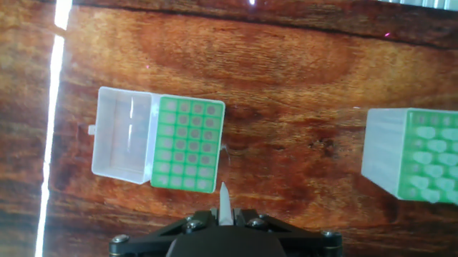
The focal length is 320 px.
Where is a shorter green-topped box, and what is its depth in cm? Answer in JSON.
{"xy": [191, 116], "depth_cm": 42.3}
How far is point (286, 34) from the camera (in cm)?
55.2
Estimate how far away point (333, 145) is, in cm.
57.0
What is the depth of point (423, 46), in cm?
56.3
